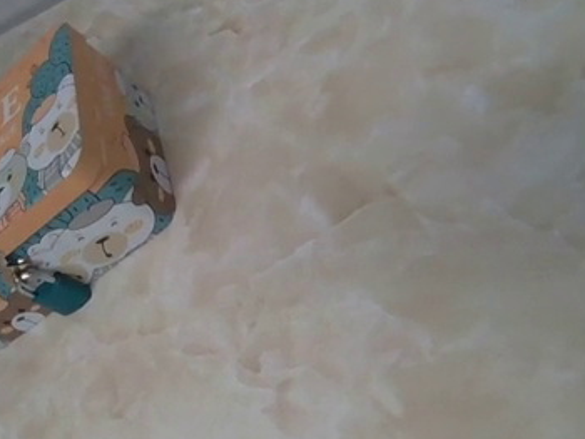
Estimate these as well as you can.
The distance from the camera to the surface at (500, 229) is 10.2 in.
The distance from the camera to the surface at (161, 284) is 13.8 in.
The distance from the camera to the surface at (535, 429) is 8.7 in.
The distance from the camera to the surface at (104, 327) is 14.3 in.
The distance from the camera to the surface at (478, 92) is 11.4 in.
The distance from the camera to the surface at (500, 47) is 11.5 in.
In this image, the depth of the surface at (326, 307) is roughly 11.3 in.
